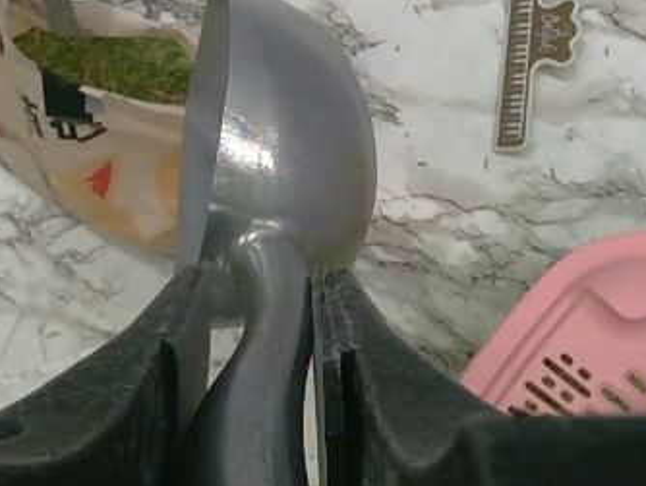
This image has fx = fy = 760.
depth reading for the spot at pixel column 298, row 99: 16.2 cm
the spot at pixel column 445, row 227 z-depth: 46.2 cm
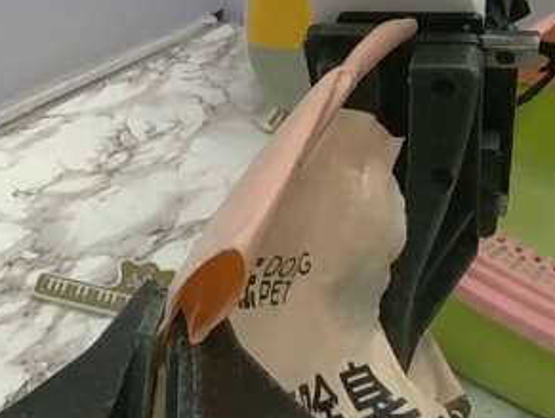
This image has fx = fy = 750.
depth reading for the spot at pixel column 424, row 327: 28.1 cm
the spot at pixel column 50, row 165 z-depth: 63.7 cm
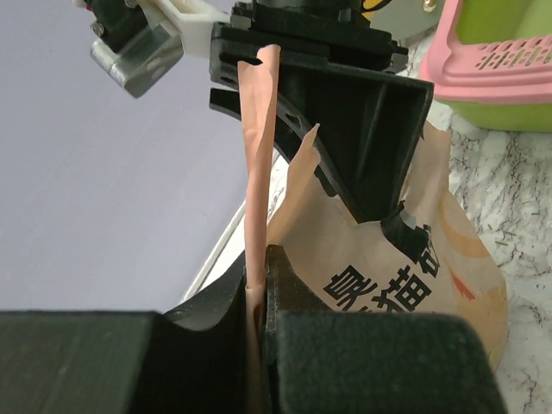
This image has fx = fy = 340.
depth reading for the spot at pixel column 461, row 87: 33.6 cm
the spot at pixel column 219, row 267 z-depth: 64.1 cm
